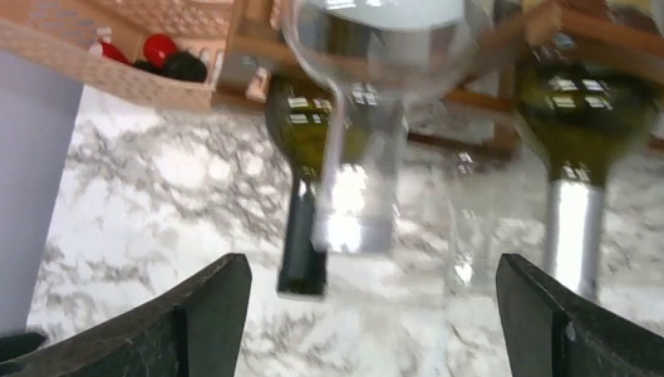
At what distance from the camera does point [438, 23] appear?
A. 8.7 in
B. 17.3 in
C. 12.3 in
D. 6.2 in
A
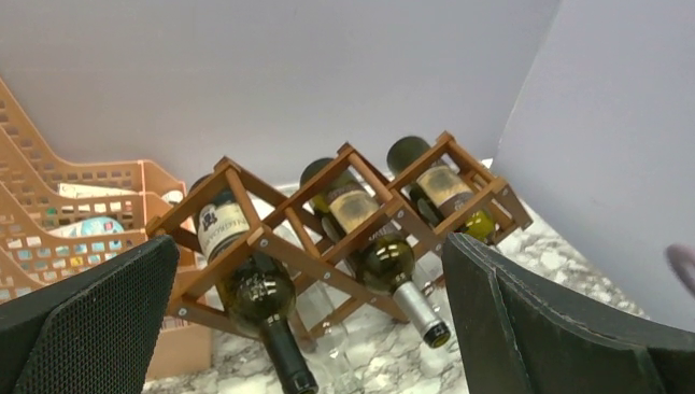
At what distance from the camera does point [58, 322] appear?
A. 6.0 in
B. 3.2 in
B
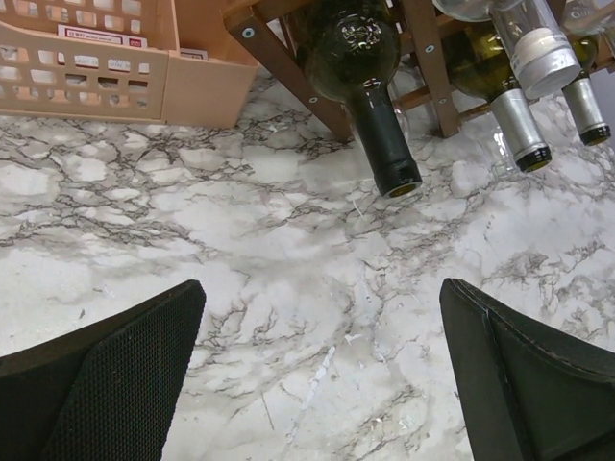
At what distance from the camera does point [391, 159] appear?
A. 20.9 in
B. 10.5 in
B
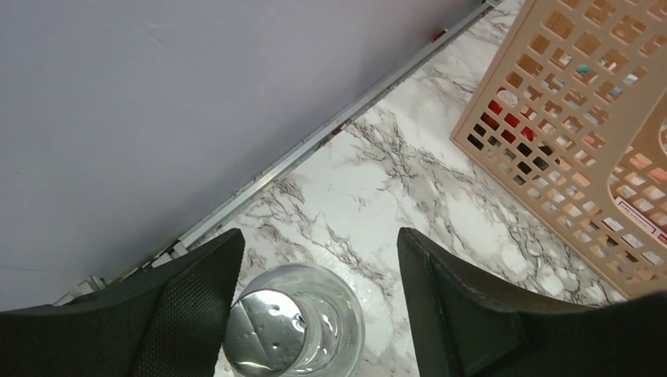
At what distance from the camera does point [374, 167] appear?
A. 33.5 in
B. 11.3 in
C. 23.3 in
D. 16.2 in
D
